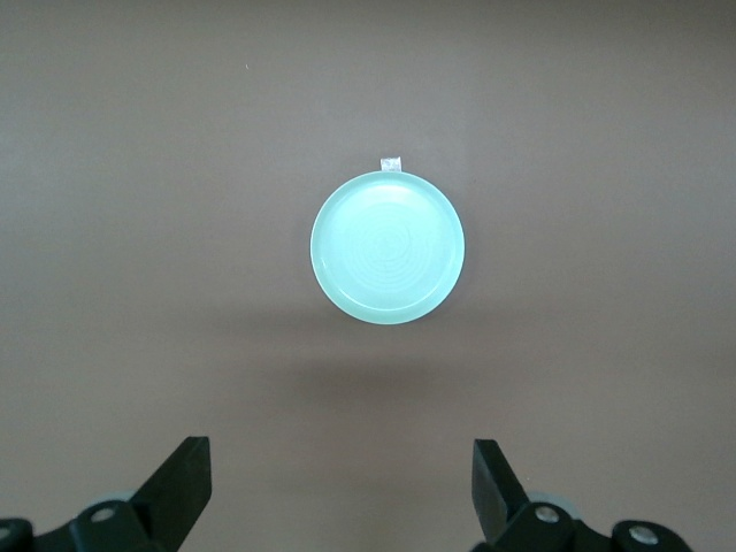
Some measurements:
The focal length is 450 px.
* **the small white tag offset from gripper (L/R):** right by 0.035 m
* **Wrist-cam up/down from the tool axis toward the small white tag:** up
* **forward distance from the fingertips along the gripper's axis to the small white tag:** 0.392 m
